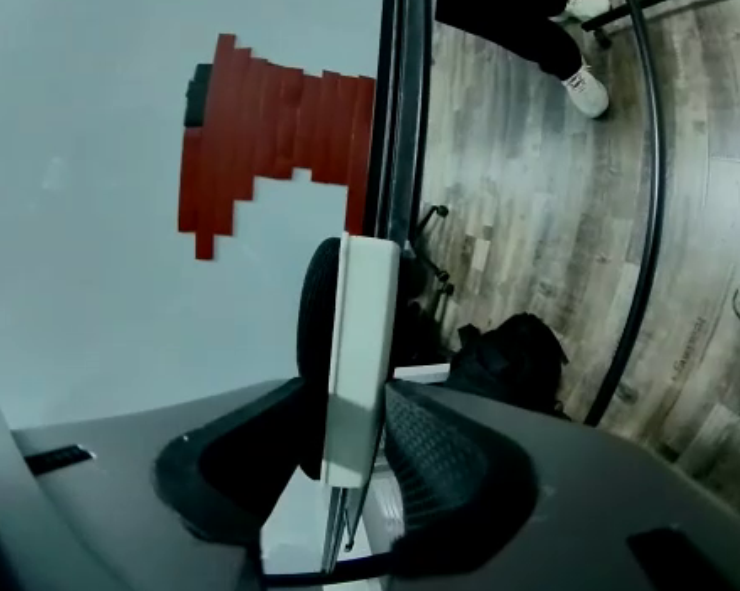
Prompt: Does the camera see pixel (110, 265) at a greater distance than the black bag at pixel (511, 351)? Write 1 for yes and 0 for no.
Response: 0

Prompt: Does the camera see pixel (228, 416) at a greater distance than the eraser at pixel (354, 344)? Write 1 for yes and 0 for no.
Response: 0

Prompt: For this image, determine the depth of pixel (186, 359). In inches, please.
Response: 4.7 in

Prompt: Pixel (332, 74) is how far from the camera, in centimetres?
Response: 9.5 cm

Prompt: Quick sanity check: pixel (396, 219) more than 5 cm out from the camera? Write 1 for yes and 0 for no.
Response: 1

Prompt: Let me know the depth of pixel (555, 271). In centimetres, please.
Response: 75.2 cm

